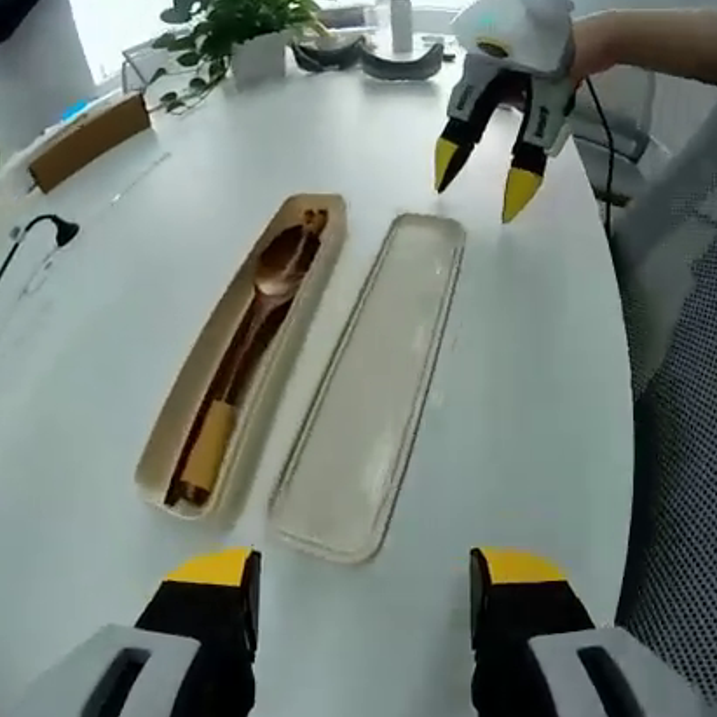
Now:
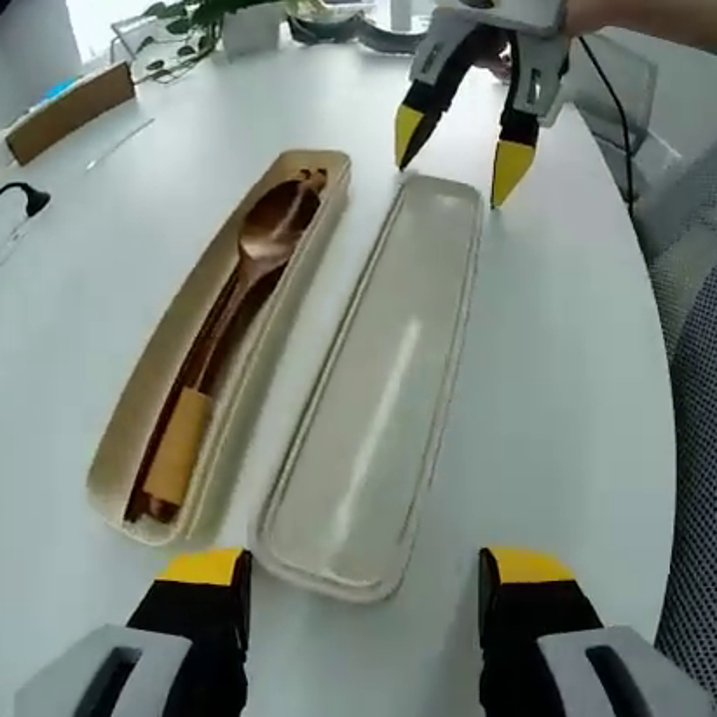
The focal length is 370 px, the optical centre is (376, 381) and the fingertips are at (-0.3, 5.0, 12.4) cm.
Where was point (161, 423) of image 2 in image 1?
[194, 429]
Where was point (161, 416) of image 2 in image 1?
[194, 423]
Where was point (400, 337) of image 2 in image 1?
[385, 358]
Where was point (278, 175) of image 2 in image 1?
[286, 217]
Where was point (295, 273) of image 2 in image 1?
[302, 303]
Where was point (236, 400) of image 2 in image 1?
[255, 409]
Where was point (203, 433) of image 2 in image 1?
[229, 436]
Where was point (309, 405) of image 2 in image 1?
[309, 415]
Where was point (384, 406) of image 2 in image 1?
[369, 415]
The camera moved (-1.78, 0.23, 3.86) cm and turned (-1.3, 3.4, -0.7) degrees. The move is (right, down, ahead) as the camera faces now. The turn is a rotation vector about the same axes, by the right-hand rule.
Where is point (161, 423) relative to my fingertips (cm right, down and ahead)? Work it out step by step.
In image 1: (194, 429)
Lens distortion: too large to triangulate
Depth by eye ≈ 13.4 cm
Right of the camera ≈ -8.9 cm
Down from the camera ≈ 1.7 cm
From the fingertips = (right, down, depth) - fingertips = (-8.9, 1.7, 13.4) - (-0.3, 5.0, 12.4) = (-8.6, -3.3, 1.0) cm
Between the fingers? no
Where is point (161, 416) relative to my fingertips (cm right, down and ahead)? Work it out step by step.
In image 1: (194, 423)
Lens distortion: too large to triangulate
Depth by eye ≈ 13.6 cm
Right of the camera ≈ -9.0 cm
Down from the camera ≈ 1.5 cm
From the fingertips = (right, down, depth) - fingertips = (-9.0, 1.5, 13.6) - (-0.3, 5.0, 12.4) = (-8.7, -3.5, 1.2) cm
Between the fingers? no
